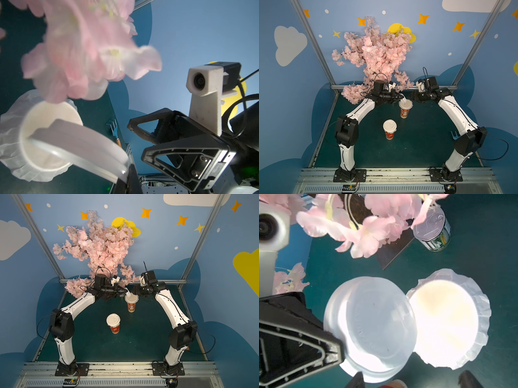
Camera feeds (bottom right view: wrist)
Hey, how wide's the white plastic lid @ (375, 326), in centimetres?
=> 6.6 cm
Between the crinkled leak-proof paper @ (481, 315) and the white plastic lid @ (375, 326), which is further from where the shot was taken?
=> the crinkled leak-proof paper
